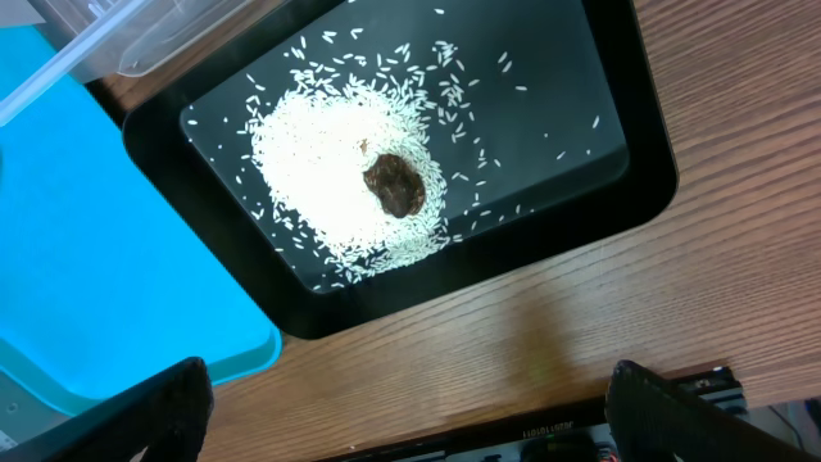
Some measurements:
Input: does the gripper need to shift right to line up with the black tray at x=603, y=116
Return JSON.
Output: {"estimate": true}
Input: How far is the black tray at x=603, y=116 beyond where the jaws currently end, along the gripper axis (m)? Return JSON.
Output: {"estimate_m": 0.173}
